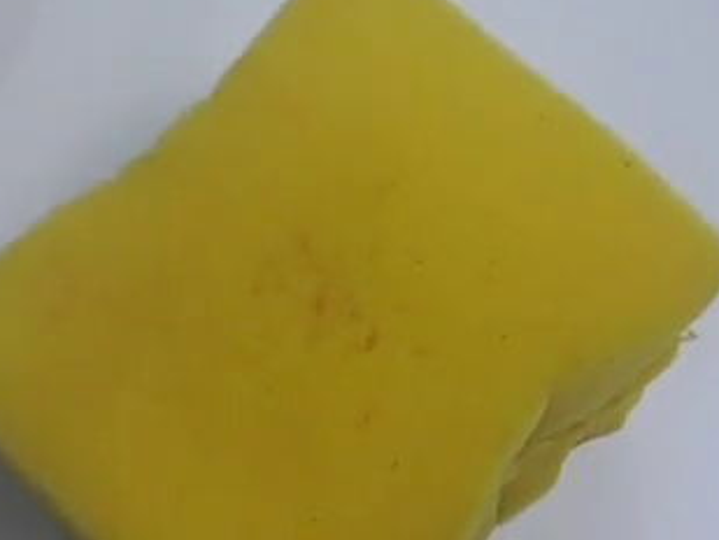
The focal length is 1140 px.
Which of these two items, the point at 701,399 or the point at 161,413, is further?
the point at 701,399

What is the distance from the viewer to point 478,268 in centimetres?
20.0

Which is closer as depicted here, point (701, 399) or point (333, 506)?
point (333, 506)

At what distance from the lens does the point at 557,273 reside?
0.659 ft

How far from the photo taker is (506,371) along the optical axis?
193 mm

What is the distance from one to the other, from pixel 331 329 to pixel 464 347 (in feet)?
0.074

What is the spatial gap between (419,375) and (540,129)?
53mm

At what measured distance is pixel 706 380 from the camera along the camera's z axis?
0.267 metres

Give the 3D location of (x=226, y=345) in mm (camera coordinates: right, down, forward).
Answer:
(-22, 13, 191)

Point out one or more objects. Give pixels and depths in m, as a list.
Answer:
- thick yellow sponge [322, 331]: 0.193 m

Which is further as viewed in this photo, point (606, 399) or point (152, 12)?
point (152, 12)

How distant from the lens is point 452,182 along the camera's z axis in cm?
20.6

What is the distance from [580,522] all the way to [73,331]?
0.400 ft

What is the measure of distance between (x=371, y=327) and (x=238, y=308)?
0.023m

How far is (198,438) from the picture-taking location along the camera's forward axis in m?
0.185

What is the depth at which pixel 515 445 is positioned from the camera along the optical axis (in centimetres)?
19.1

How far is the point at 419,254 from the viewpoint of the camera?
200 millimetres

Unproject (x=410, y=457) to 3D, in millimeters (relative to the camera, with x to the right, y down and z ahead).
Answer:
(8, 30, 186)
